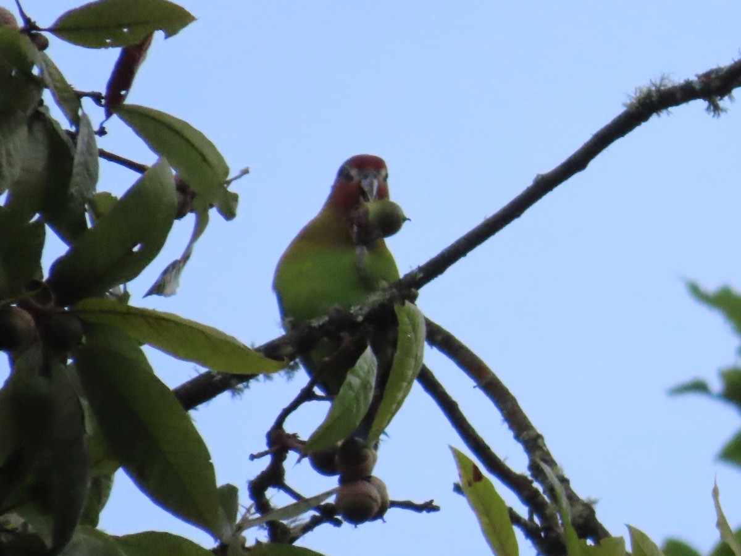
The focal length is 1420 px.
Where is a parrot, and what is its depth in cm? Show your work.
Pixel: (344, 265)
Edge pixels: (357, 434), (359, 154)
Apparent size = √((359 − 357)² + (434 − 154)²) = 280 px
Physical size ≈ 14.5 cm
Distance from the camera = focal length × physical size ÷ apparent size = 1420 × 14.5 ÷ 280 = 73.5 cm
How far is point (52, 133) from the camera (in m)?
0.39
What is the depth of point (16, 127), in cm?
37.5
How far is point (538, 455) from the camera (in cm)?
49.9
